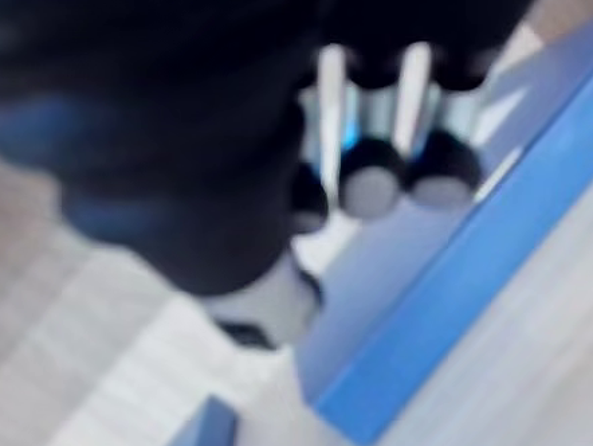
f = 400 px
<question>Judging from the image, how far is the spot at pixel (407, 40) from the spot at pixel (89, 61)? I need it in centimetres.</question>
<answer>approximately 7.8 cm</answer>
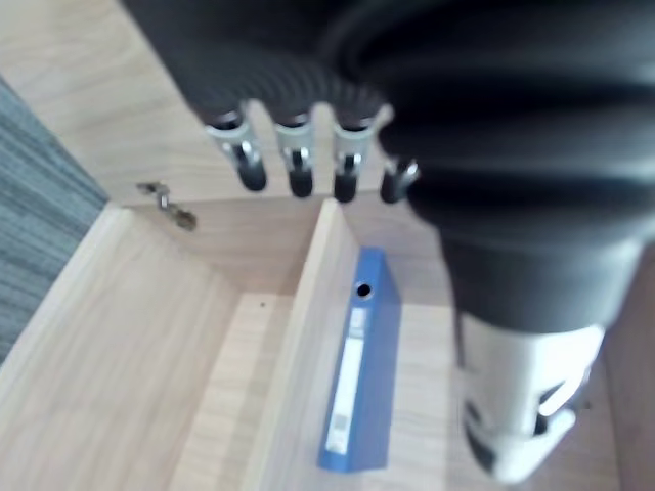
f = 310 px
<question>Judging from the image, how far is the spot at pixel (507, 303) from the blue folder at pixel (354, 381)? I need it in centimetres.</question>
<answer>approximately 37.0 cm</answer>
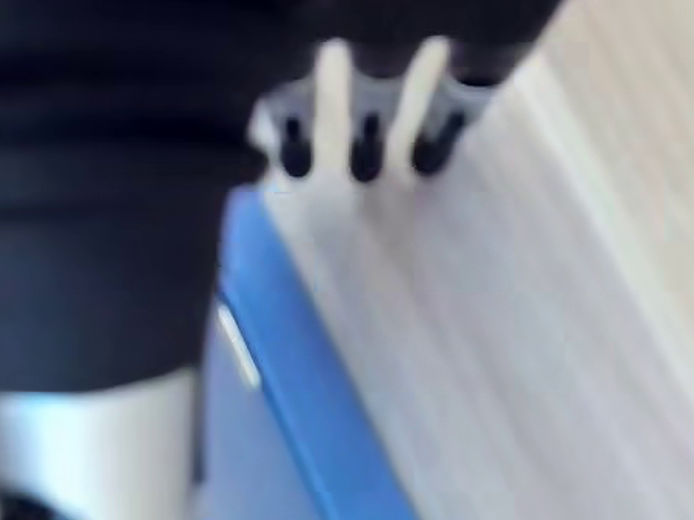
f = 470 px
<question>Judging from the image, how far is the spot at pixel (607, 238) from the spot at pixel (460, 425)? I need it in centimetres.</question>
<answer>approximately 7.7 cm</answer>
